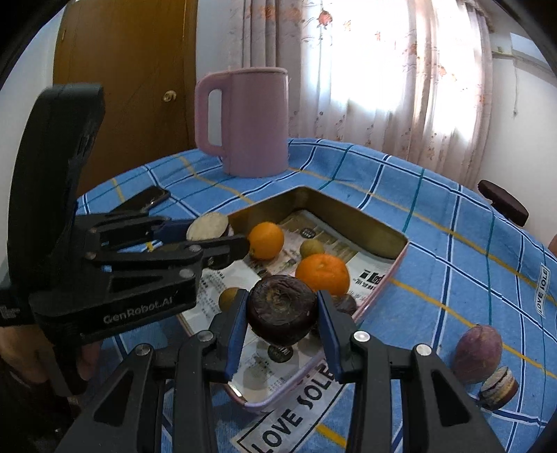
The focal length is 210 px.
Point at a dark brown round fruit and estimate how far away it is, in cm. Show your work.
Location: (281, 302)
Edge pixels: (252, 288), (309, 329)
Apparent size = √((309 − 252)² + (329 − 288)²) = 70 px
Physical size ≈ 3.6 cm
Distance = focal length × physical size / apparent size = 210 × 3.6 / 70 = 10.8 cm
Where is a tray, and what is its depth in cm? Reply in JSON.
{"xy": [372, 249], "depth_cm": 22.1}
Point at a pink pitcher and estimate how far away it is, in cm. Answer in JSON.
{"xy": [254, 150], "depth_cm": 36.4}
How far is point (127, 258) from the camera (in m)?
0.086
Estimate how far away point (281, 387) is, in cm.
8.6
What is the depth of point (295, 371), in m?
0.131
